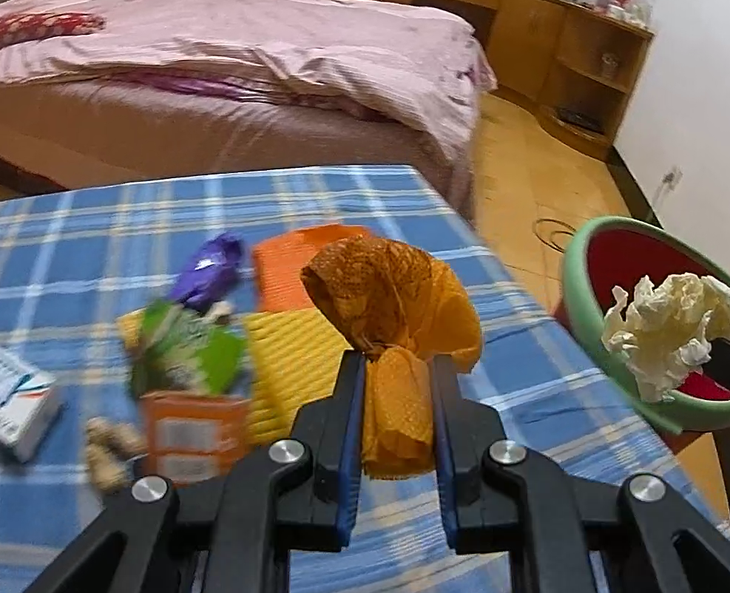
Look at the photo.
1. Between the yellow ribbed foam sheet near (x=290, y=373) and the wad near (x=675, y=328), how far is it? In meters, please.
0.181 m
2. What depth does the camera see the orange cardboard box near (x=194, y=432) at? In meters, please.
0.167 m
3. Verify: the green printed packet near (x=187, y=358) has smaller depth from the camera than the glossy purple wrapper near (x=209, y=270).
Yes
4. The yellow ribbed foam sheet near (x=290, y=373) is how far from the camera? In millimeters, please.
224 mm
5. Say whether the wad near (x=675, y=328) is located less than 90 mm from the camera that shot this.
No
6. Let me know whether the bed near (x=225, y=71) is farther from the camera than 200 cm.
No
